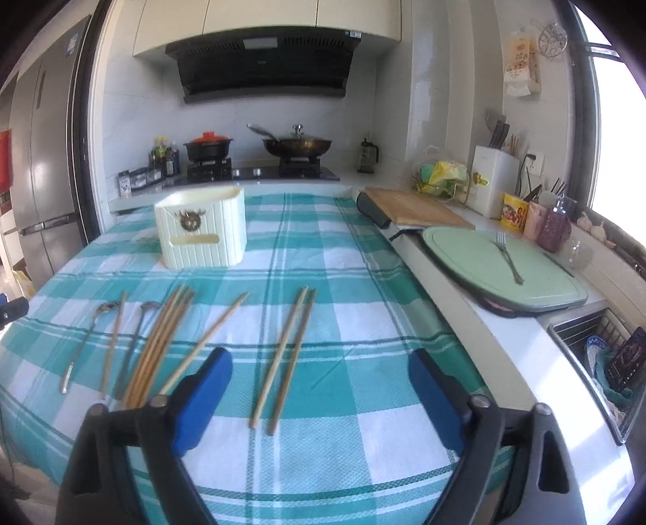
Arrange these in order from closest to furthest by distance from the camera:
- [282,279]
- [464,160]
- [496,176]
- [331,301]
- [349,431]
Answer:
[349,431] < [331,301] < [282,279] < [496,176] < [464,160]

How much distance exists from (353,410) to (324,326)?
125 mm

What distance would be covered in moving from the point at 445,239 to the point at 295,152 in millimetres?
783

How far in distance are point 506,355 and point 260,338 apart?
0.932 feet

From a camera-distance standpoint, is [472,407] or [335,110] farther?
[335,110]

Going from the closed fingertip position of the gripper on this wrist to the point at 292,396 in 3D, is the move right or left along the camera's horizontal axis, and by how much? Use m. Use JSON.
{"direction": "left", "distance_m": 0.028}

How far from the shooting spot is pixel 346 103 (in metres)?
1.148

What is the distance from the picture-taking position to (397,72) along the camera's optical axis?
806mm

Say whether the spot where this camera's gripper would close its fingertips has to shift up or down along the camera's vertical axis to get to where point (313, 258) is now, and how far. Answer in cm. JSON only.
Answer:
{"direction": "up", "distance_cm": 7.6}

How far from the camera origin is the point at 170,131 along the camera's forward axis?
1085 mm

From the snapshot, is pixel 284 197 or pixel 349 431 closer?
pixel 349 431

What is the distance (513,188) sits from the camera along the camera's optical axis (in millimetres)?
643

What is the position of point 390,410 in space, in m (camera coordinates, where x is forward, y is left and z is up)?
(0.214, -0.070, -0.129)

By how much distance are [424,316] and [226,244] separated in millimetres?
345

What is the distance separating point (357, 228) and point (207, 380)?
0.589 metres

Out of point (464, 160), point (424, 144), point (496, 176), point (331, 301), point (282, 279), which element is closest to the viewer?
point (331, 301)

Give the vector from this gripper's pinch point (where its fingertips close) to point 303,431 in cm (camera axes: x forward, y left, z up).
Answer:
(6.5, 1.6, -10.1)

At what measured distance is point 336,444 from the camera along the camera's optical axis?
0.184 metres

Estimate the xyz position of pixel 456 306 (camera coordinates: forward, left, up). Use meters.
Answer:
(0.291, -0.181, -0.036)

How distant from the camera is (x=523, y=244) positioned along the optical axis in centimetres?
45.4

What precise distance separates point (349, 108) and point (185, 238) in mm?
1251

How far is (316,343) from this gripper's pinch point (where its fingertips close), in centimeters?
16.9

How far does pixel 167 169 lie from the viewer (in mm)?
1102

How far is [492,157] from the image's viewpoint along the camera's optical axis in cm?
61.1

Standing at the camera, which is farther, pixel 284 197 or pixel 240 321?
pixel 284 197

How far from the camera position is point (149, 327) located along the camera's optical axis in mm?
284

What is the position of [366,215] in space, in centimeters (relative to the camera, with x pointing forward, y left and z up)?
(67.8, -13.4, 18.0)
